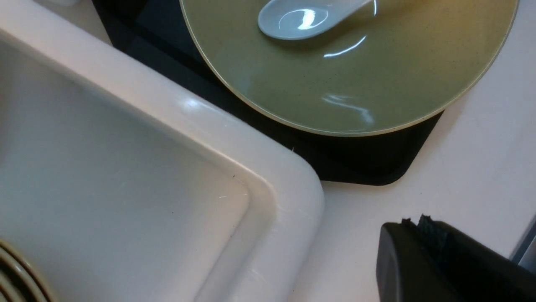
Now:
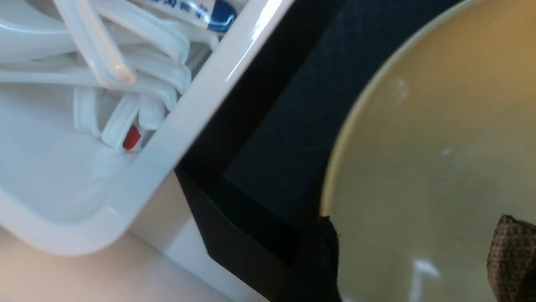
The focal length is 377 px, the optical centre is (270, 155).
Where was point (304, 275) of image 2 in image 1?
on the gripper
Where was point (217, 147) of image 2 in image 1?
[137, 13]
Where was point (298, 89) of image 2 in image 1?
out of view
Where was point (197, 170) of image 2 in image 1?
[121, 23]
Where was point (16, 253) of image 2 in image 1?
out of view
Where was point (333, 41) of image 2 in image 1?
out of view
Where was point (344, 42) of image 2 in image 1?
out of view
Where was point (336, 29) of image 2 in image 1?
out of view
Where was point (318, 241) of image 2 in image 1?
on the gripper
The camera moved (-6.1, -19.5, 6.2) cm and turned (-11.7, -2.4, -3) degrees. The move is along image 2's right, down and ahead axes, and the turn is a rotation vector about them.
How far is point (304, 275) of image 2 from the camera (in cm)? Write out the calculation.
Same point in image 1: it moves with the camera, so can't triangulate
Depth ≈ 8.8 cm
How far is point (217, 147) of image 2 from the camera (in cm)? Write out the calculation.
Same point in image 1: (137, 13)
Lens distortion: small
Corrected for the turn = (137, 13) rotated by (11.7, 2.4, 3) degrees = (152, -88)
Disparity in y = -88 - 147 = -235 px
Pixels from centre = -88 - 155 = -243 px
Depth = (focal length × move down - pixels from centre × move ahead) / disparity = (377 × (-19.5) - (-243) × 6.2) / (-235) = (-7351.5 - (-1506.6)) / (-235) = -5844.9 / (-235) = 24.9 cm
